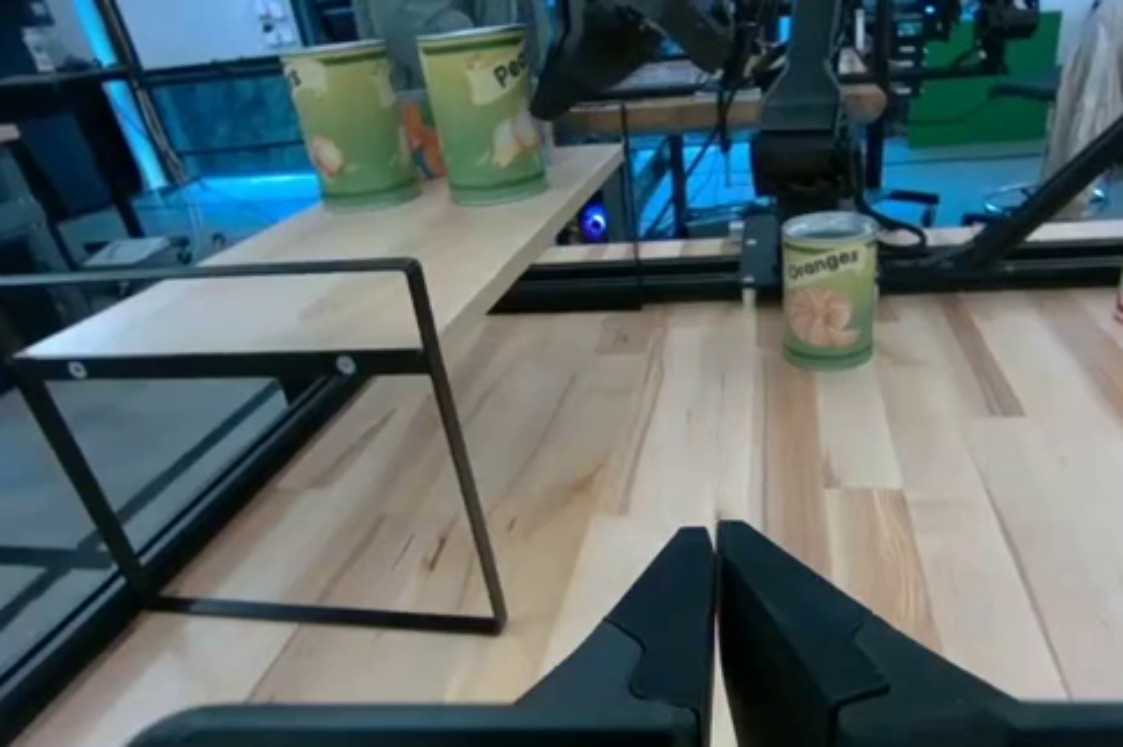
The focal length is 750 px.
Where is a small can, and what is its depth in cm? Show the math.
Location: (360, 154)
Edges: (304, 139), (396, 114)
Size in the image = √((396 - 304)² + (139 - 114)²) = 95 px
True size ≈ 6.0 cm
Distance = focal length × true size / size in the image = 750 × 6.0 / 95 = 47.4 cm
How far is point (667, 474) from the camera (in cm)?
45.8
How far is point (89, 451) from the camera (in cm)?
232.2
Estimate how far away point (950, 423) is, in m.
0.478
